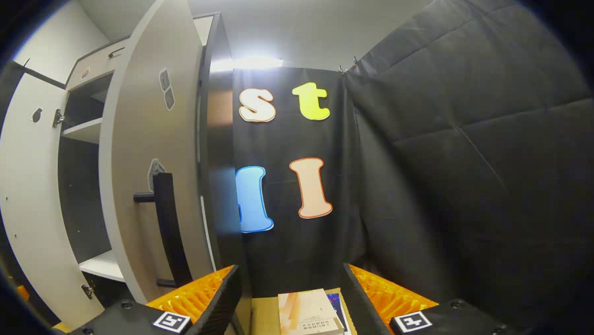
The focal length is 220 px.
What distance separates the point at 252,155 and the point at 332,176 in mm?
403

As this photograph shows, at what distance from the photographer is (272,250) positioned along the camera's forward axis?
0.840m

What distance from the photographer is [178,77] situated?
10.15 inches

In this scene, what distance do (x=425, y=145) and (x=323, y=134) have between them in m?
0.547

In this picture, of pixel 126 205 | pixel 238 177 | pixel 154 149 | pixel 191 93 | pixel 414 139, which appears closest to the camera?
pixel 126 205

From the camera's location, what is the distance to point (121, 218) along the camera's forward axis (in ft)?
0.388

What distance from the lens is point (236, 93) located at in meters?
0.998

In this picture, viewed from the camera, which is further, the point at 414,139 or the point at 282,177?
the point at 282,177

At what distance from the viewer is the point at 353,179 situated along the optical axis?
1.045 m

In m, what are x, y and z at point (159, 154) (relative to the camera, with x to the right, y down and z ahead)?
(-0.159, -0.019, 0.207)

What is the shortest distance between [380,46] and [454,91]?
0.498m

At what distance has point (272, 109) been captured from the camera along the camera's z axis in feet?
3.366

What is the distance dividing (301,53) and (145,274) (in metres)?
1.684

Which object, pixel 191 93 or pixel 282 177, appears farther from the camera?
pixel 282 177

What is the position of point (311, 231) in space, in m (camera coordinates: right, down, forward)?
(0.070, 0.332, 0.927)

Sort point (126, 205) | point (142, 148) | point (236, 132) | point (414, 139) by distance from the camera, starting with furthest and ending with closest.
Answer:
1. point (236, 132)
2. point (414, 139)
3. point (142, 148)
4. point (126, 205)

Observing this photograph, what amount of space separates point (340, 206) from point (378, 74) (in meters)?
0.751

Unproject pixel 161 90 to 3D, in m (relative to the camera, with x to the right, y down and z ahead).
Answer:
(-0.167, -0.113, 0.206)

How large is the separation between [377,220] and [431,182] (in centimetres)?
35.0

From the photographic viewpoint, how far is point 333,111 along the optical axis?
1131 mm

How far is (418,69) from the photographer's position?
1.997 ft

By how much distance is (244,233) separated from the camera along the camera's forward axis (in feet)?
2.599

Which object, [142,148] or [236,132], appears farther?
[236,132]
